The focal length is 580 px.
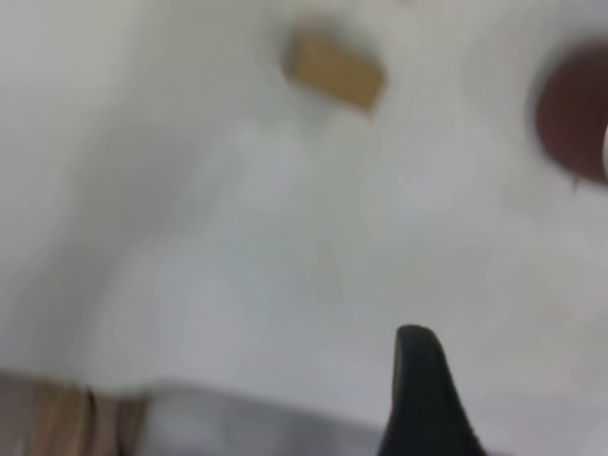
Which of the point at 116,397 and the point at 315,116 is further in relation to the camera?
the point at 116,397

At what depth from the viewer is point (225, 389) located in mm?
481

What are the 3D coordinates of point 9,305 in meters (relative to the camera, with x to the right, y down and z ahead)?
(-0.222, 0.052, 0.435)

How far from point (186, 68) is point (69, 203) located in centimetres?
12.7

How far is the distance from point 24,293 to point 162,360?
114mm

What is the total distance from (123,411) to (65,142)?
222mm

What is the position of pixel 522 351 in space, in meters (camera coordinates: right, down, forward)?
(0.183, 0.101, 0.504)

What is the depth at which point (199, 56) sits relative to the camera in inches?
15.23

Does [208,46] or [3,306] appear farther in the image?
[3,306]

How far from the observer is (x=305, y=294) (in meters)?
0.46

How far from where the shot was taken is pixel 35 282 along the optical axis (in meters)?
0.43

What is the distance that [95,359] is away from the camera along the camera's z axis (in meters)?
0.46

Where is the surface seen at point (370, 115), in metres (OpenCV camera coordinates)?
(0.043, -0.086, 0.416)

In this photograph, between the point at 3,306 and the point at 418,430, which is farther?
the point at 3,306

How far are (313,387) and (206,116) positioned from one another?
0.24 meters

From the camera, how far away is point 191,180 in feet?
1.37

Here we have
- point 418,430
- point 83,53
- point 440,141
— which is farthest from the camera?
point 440,141

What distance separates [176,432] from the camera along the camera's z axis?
0.49 metres

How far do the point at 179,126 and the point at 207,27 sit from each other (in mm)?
69

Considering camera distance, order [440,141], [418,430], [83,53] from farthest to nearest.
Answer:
1. [440,141]
2. [83,53]
3. [418,430]

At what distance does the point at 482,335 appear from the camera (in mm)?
493

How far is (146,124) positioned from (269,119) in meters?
0.08

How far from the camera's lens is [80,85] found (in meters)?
0.39
